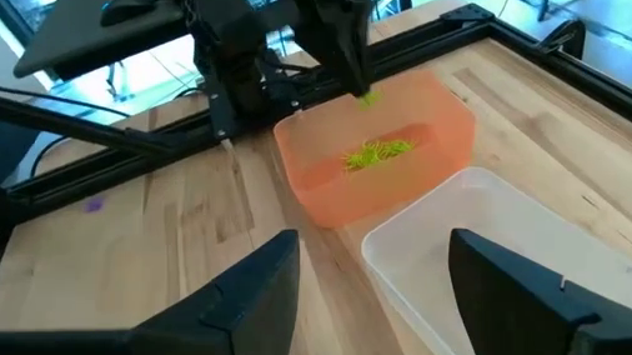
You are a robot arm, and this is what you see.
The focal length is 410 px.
In terms of distance from the camera, by what margin does the point at (13, 36) exceed the point at (558, 175)?
=> around 2621 mm
please estimate depth for the point at (49, 116)
=> around 501 mm
Need to know the nearer one: the point at (276, 318) or the point at (101, 3).
=> the point at (276, 318)
Camera-to-point at (227, 250) range?
=> around 428 mm
Where along the depth axis is the point at (207, 20), counting from the camera?
=> around 460 mm
How far off is the point at (49, 116) from the point at (101, 3)?
=> around 670 mm
